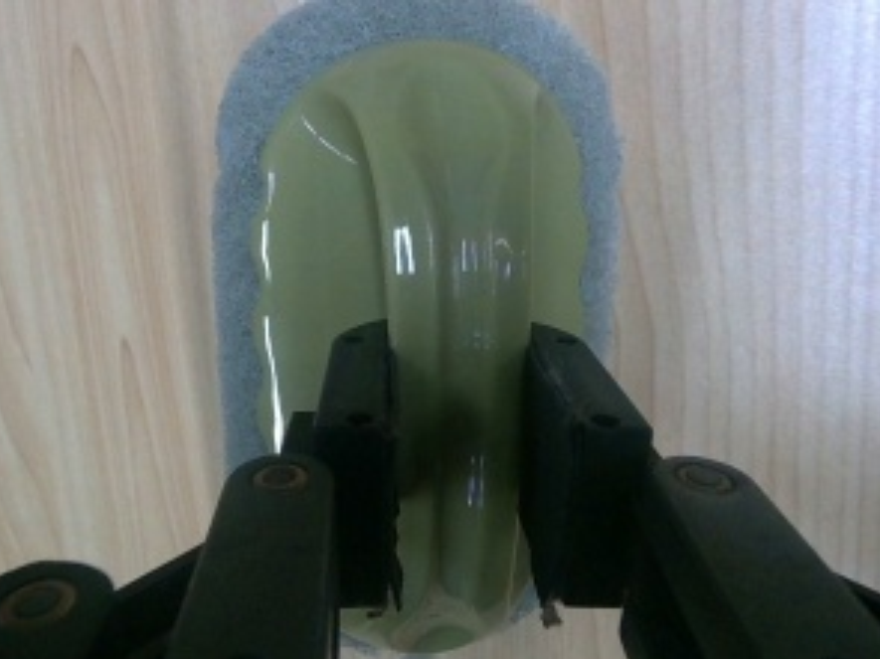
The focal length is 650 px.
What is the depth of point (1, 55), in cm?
22.3
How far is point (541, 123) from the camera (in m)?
0.111
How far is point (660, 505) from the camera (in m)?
0.070
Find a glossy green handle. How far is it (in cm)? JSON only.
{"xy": [422, 228], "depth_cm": 9.4}
